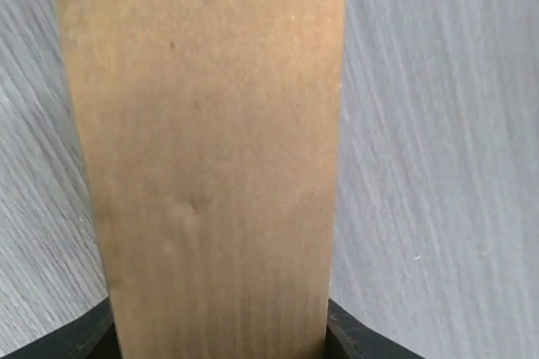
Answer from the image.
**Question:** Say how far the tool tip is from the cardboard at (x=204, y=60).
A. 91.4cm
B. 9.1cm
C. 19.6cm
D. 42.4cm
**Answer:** B. 9.1cm

